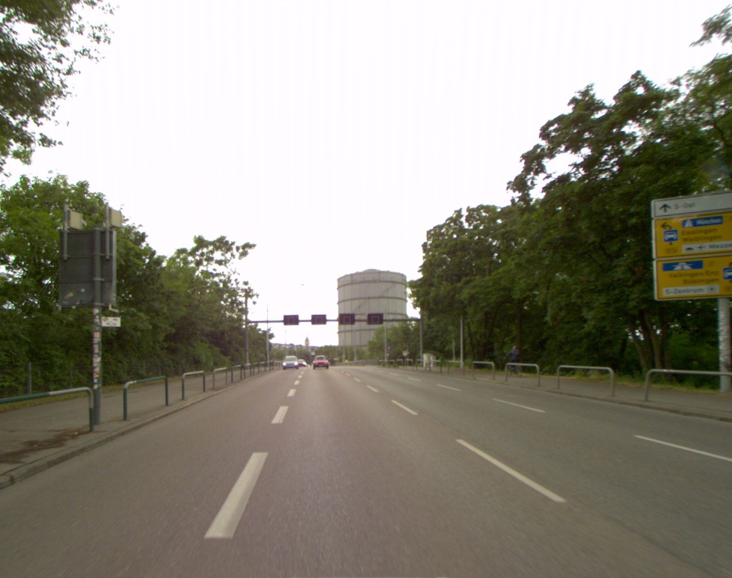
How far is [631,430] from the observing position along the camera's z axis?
31.8ft

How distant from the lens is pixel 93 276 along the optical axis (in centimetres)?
875

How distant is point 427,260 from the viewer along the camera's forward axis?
33673 millimetres

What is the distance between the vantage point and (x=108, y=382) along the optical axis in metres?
17.9

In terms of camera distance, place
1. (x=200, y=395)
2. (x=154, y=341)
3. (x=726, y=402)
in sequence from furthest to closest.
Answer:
(x=154, y=341) → (x=200, y=395) → (x=726, y=402)

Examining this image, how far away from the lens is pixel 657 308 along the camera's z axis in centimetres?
1737

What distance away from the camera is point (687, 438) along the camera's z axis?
906 cm

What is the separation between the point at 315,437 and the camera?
8.40 metres

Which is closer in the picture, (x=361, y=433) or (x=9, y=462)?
(x=9, y=462)

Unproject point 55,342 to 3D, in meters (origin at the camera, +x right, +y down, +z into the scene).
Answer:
(-11.32, 1.82, 14.18)

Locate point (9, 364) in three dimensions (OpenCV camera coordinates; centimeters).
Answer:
(-1148, 227, 1220)

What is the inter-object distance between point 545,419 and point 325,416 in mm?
5253

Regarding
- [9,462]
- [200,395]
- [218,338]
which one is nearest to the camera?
[9,462]

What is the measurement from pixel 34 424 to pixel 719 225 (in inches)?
789

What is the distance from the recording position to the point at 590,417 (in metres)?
11.5

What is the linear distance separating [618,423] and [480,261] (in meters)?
26.5

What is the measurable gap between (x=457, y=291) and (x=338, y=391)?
1581 centimetres

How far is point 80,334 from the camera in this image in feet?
57.6

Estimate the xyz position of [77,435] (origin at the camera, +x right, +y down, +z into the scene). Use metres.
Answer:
(-5.94, 2.94, 7.81)

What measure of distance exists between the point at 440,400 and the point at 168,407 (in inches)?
346

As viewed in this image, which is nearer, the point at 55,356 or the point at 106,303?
the point at 106,303

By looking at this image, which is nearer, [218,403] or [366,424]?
[366,424]

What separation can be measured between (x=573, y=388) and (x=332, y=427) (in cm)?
1285
